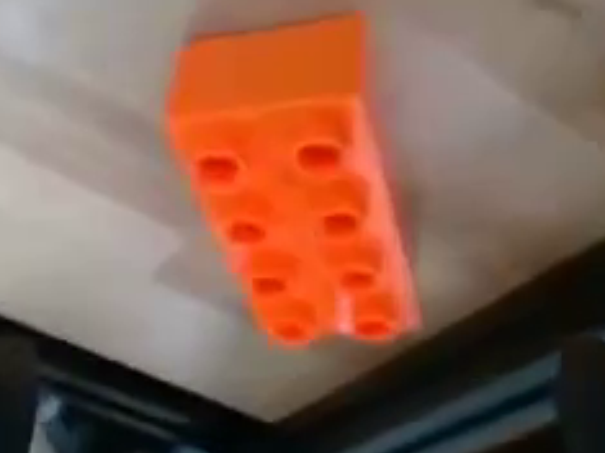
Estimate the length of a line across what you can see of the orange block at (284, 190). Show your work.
Real size ≈ 3.3 cm
Edges: (203, 206), (388, 172)
Apparent size = sqrt((388 - 203)^2 + (206 - 172)^2) = 188 px
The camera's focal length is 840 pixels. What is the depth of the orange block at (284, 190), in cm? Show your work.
Distance = focal length * real size / apparent size = 840 * 3.3 / 188 = 14.7 cm
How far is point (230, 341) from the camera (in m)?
0.210
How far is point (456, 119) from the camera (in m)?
0.142
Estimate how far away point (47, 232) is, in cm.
19.0
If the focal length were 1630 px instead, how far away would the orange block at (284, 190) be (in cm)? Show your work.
Distance = focal length * real size / apparent size = 1630 * 3.3 / 188 = 28.6 cm
